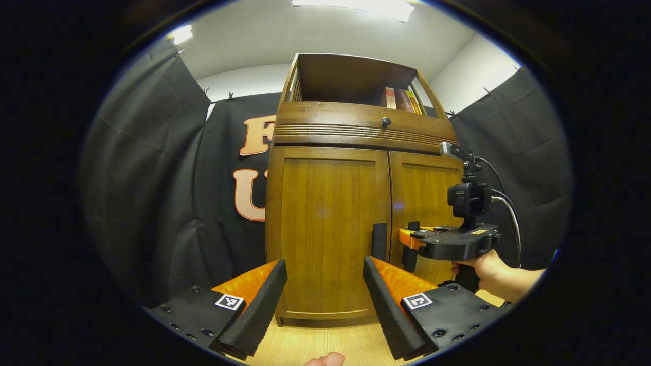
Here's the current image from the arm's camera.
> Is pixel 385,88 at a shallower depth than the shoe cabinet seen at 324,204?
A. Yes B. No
B.
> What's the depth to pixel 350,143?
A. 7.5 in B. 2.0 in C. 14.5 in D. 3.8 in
C.
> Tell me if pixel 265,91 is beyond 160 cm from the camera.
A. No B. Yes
A.
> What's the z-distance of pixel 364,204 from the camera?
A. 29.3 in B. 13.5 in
B.
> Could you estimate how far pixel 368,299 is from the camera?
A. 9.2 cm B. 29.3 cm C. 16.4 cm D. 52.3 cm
B.
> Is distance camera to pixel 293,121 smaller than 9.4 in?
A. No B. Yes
A.
